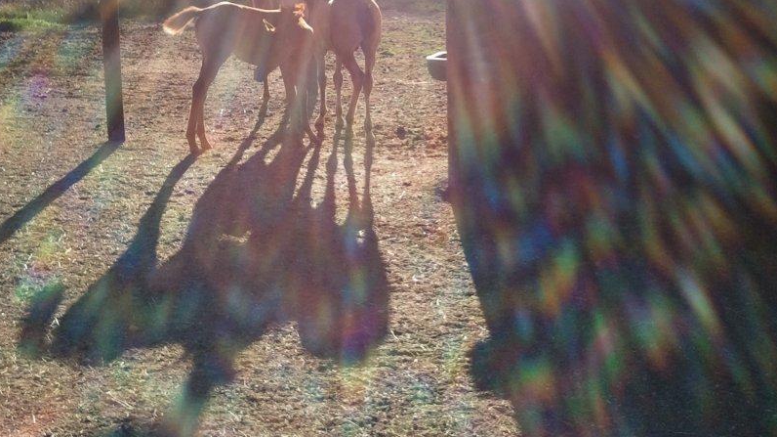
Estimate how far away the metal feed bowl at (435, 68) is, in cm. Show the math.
Opposite edges: (442, 51), (442, 82)
Real size ≈ 26.4 cm
Apparent size = 82 − 51 = 31 px
Focal length ≈ 1010 px
Depth = focal length × real size ÷ apparent size = 1010 × 26.4 ÷ 31 = 860.1 cm
